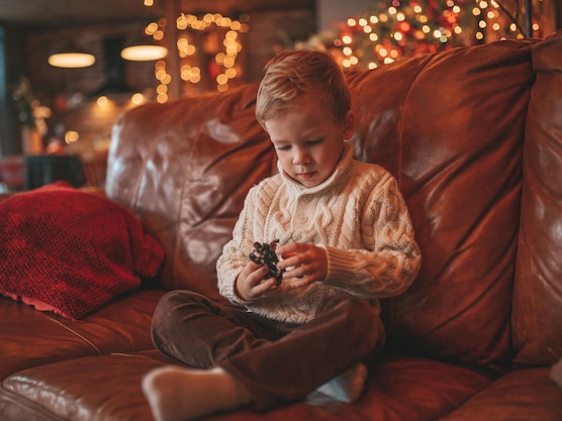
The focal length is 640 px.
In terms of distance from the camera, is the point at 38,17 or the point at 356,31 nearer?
the point at 356,31

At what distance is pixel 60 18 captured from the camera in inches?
366

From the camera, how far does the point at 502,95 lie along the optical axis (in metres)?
1.41

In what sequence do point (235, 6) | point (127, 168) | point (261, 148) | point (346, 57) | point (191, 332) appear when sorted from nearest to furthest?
point (191, 332) < point (261, 148) < point (127, 168) < point (346, 57) < point (235, 6)

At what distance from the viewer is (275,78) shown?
138 centimetres

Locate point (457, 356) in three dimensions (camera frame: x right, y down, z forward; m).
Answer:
(0.37, 0.31, 1.35)

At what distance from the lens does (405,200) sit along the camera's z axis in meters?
1.48

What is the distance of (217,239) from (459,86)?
81 cm

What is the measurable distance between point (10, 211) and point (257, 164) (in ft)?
2.48

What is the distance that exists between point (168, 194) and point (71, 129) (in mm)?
8400

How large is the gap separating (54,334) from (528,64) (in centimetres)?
126

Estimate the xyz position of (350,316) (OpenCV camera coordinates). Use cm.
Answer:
(12, 19, 111)

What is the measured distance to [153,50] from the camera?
666 cm

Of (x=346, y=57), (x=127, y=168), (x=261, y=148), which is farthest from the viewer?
(x=346, y=57)

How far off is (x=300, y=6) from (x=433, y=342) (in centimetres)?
831

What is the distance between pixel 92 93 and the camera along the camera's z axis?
934 centimetres

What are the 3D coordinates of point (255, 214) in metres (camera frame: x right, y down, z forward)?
(-0.06, 0.01, 1.53)

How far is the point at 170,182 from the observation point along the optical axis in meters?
2.06

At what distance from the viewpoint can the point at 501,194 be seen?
1381 millimetres

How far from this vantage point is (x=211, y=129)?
200 cm

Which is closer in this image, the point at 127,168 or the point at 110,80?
the point at 127,168

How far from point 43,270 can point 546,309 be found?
130 centimetres

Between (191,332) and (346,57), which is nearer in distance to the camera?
(191,332)
